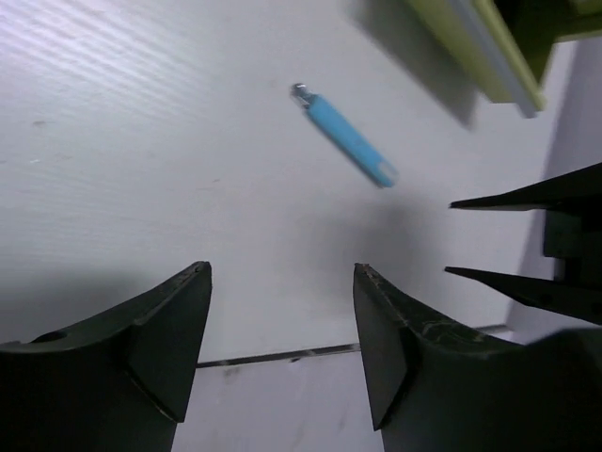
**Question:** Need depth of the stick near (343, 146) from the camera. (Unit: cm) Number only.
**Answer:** 31.1

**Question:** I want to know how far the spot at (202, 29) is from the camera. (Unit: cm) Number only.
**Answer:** 21.6

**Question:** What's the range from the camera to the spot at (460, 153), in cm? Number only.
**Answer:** 45.2

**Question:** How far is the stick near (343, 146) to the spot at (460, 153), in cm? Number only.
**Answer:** 21.6

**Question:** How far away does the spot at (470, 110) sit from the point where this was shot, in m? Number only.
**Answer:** 0.449

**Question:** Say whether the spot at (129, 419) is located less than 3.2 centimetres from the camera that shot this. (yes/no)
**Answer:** No.

